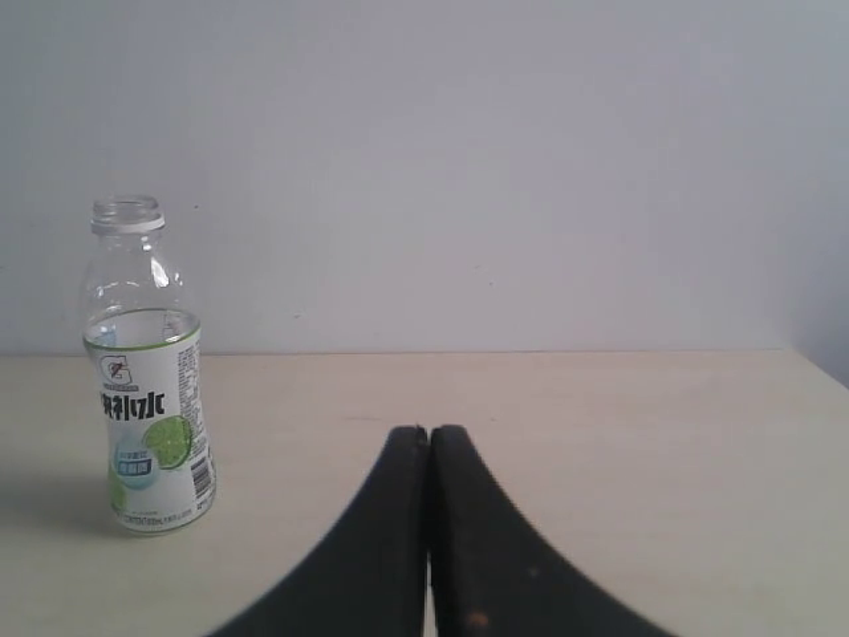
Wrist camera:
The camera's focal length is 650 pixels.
> If the cap @ [125, 212] and the bottle @ [139, 325] were each laid flat in a case, which would need the longer case, the bottle @ [139, 325] or the cap @ [125, 212]?
the bottle
> Suppose two copies of the bottle @ [139, 325] slid sideways at the same speed in opposite directions. Which way, right or left, is the one that exits the photo first going?
left
> Compared with the left side of the image, does the right side show more or less of the cap @ [125, 212]?
less
> Which way should the wrist camera pan, right or left, to push the bottle @ [139, 325] out of the image soonest?
right
